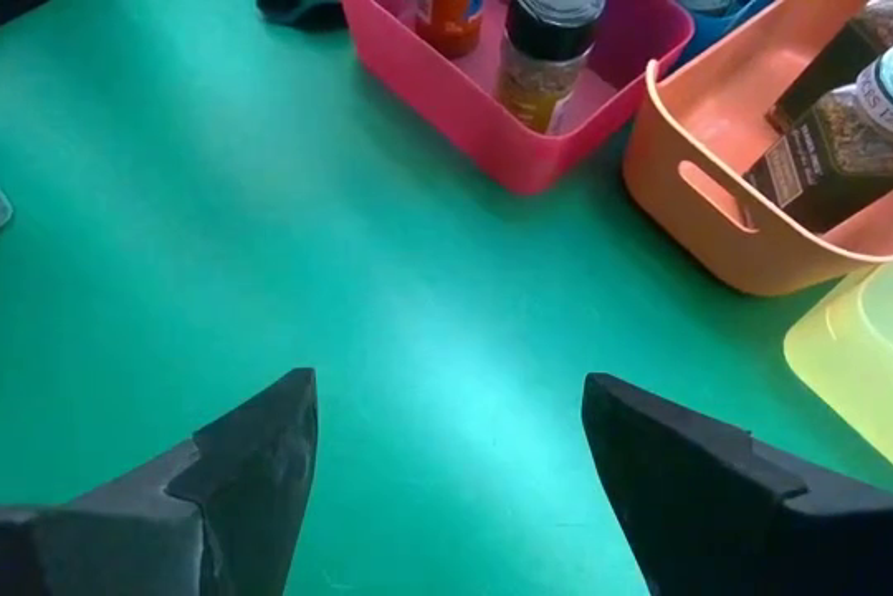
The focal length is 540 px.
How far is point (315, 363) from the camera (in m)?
0.29
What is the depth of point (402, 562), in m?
0.26
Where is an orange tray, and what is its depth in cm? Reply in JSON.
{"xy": [678, 182], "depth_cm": 27.9}
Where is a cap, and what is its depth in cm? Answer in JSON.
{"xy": [549, 24], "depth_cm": 24.0}
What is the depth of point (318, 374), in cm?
29.3
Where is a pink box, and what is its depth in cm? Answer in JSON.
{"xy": [442, 85], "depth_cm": 30.6}
